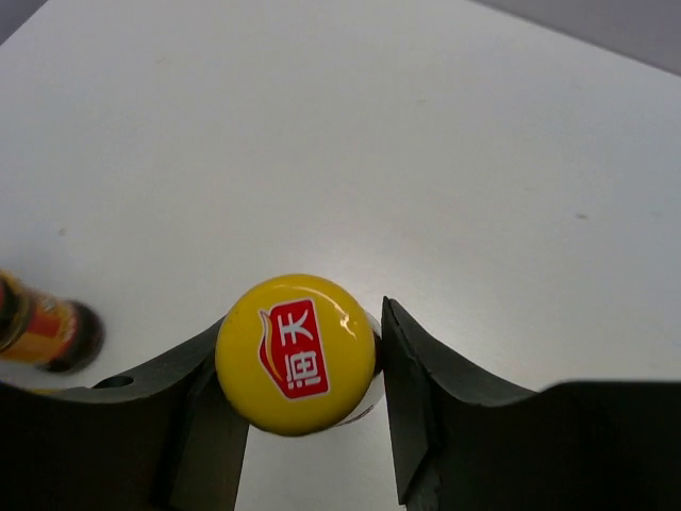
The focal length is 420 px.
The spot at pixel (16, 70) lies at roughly 50.6 cm from the camera.
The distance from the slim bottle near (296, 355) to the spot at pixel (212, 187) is 38.4 cm.
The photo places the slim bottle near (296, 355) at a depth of 9.0 cm.
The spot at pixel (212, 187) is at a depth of 44.0 cm.
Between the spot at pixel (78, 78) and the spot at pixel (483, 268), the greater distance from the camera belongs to the spot at pixel (78, 78).
